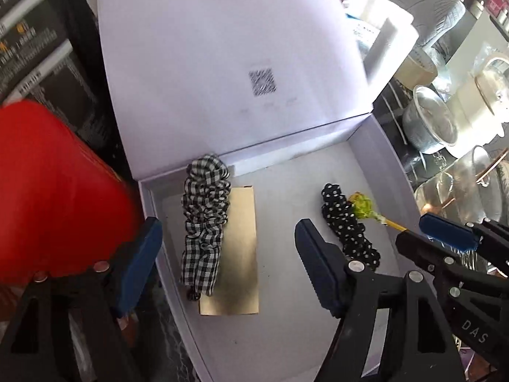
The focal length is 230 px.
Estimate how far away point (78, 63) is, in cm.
13.4
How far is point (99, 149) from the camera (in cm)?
19.5
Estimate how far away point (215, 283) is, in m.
0.145
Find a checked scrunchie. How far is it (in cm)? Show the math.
Position in the image: (206, 225)
Edge pixels: (184, 226), (223, 229)
Span in pixels = sqrt((223 - 184)^2 + (229 - 226)^2) = 39 px
Real span: about 2.6 cm
Depth = focal length * real span / span in pixels = 230 * 2.6 / 39 = 15.3 cm
